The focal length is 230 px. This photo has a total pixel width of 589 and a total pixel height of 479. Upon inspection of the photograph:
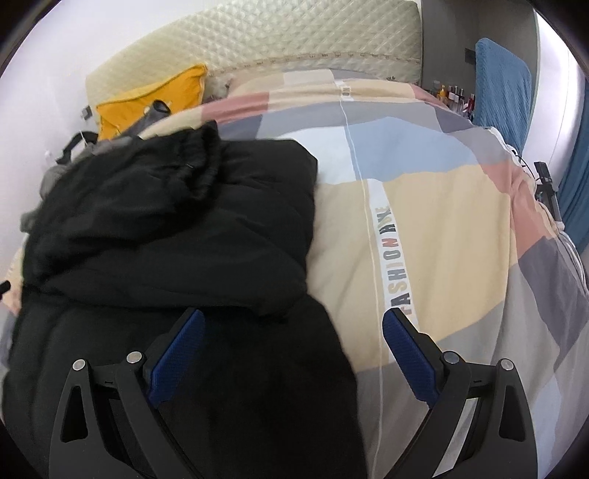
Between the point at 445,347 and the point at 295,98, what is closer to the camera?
the point at 445,347

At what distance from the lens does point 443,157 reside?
308mm

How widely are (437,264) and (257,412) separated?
20.4 cm

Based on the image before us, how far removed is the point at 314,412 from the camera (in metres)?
0.11

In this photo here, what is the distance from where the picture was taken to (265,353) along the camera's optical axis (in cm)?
13.1

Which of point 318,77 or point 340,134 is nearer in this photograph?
point 340,134

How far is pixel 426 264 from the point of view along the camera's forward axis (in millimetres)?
197

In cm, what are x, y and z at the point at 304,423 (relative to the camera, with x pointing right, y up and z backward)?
(0.7, -10.6, -10.3)

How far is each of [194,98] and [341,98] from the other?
57.9 cm

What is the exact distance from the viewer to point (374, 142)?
33.6 cm

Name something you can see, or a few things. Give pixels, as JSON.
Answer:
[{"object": "coat", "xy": [166, 236]}]

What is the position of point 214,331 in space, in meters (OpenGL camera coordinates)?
(-0.053, -0.058, -0.136)

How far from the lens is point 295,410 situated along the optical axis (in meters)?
0.11

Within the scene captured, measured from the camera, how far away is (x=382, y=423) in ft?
0.36

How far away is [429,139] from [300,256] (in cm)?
37.2

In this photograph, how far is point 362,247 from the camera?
223mm

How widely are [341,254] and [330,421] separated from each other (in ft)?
0.50

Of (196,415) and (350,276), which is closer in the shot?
(196,415)
